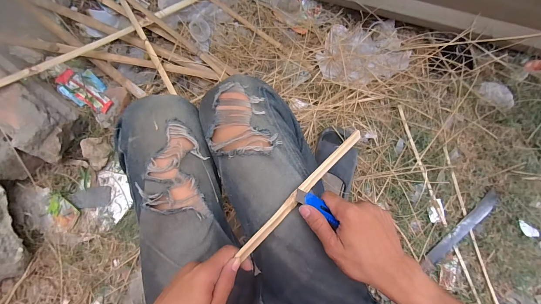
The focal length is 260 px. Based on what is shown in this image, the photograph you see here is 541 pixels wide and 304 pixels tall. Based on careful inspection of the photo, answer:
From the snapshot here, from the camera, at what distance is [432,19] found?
2.686ft

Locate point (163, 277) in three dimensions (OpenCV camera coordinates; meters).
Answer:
(-0.149, 0.174, 0.367)

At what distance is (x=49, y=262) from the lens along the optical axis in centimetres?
74.3

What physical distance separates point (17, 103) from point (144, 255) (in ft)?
2.13

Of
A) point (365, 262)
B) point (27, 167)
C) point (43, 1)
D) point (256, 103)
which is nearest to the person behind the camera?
point (365, 262)

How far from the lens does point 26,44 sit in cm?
82.1

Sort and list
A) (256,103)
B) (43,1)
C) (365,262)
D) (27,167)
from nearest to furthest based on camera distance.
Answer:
(365,262)
(256,103)
(27,167)
(43,1)

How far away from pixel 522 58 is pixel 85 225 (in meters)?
1.41

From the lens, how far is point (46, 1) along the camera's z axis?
2.804ft

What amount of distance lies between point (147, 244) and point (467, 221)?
2.679ft

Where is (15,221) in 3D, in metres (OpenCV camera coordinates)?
(-0.691, 0.187, 0.715)

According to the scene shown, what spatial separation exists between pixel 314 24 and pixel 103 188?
2.821 ft

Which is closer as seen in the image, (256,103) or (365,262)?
(365,262)

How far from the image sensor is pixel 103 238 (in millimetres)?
754

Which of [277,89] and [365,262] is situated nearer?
[365,262]

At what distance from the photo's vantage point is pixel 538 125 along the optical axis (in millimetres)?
757

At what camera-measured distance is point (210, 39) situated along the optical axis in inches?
35.55

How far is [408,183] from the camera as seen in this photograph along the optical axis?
2.472ft

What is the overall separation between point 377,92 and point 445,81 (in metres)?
0.22

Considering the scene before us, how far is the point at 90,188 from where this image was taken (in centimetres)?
78.7

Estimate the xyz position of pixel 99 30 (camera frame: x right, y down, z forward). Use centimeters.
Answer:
(-56.0, -39.7, 86.4)

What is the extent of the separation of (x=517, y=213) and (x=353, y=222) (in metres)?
0.72
